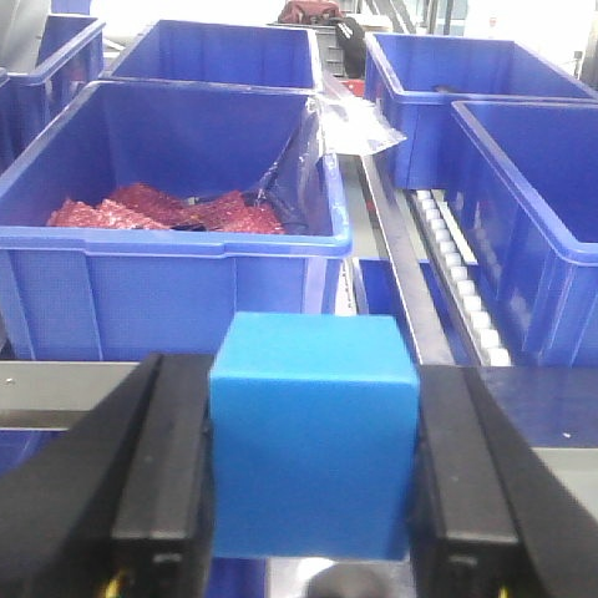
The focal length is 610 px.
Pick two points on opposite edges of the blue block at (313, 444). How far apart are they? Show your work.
Real span ≈ 4.4 cm
Endpoints: (313, 555), (315, 315)
Span in the image = √((315 − 313)² + (555 − 315)²) = 240 px
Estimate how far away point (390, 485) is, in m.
0.105
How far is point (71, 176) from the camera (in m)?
0.806
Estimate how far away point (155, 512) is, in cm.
8.0
